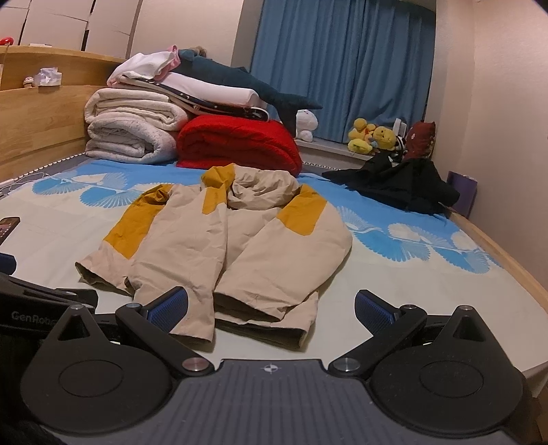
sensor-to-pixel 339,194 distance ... 109.2 cm
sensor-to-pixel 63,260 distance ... 39.2 cm
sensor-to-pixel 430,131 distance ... 139.9 cm
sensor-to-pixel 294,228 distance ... 63.9 cm
